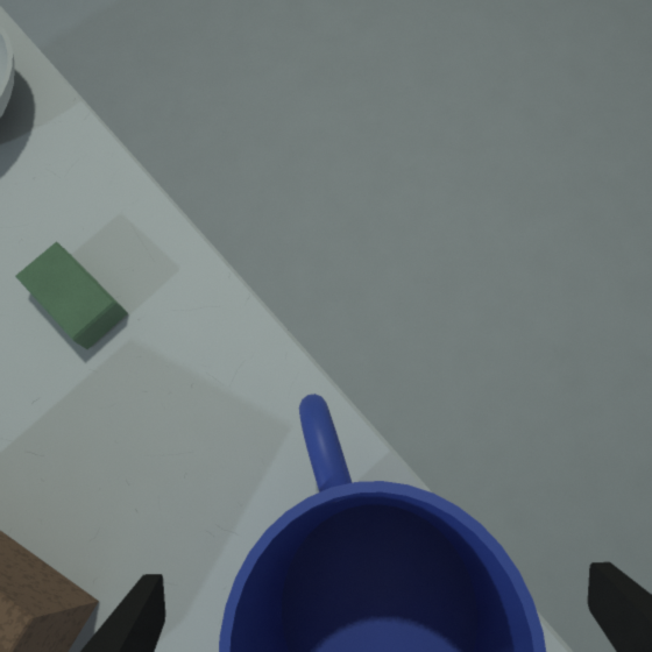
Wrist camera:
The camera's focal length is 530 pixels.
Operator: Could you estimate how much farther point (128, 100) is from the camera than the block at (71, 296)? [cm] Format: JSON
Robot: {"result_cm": 104}
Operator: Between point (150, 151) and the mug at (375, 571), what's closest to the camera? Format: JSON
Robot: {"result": "mug at (375, 571)"}
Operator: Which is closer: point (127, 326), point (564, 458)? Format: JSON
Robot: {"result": "point (127, 326)"}
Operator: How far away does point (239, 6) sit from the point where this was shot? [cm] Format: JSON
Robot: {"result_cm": 138}
